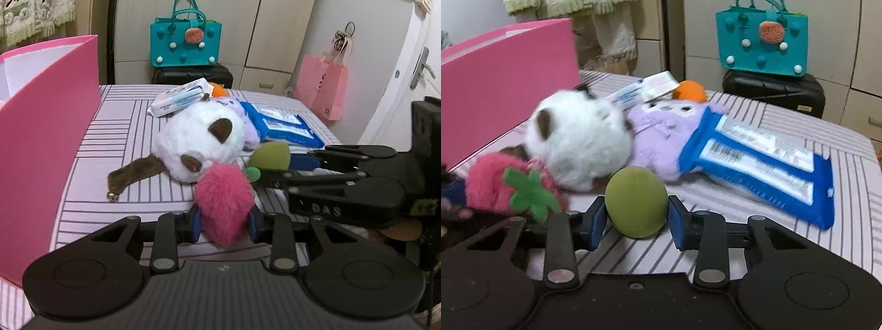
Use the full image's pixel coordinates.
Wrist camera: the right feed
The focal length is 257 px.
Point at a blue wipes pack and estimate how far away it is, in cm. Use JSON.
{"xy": [759, 161], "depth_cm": 17.6}
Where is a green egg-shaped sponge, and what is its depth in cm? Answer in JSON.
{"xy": [635, 200], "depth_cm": 12.9}
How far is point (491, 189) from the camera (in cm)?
12.4
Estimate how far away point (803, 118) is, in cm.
26.4
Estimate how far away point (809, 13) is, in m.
0.66
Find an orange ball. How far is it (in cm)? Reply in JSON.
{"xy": [689, 90], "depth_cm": 25.3}
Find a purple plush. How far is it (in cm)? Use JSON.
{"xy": [659, 127], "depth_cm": 20.3}
